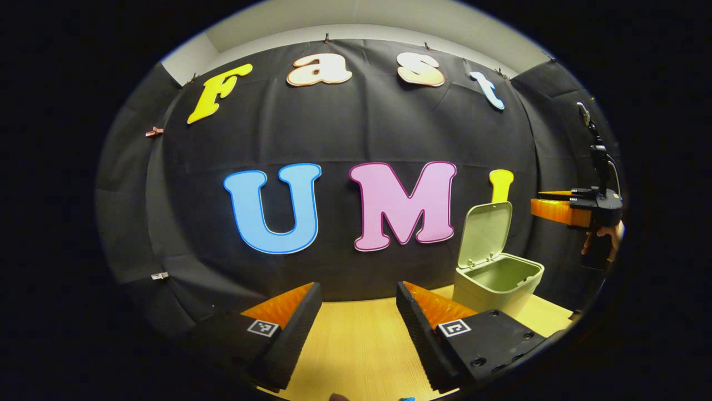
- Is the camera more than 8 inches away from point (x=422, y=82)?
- Yes.
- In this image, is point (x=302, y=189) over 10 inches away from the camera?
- Yes.
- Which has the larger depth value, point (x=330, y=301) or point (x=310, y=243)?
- Point (x=330, y=301).
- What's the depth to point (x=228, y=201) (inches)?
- 18.1 inches.
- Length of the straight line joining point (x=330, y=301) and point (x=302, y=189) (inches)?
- 20.5 inches.
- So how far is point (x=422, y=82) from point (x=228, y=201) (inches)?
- 32.2 inches.
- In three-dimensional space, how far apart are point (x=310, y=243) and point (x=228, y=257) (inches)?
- 13.2 inches.
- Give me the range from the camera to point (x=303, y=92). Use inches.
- 18.2 inches.
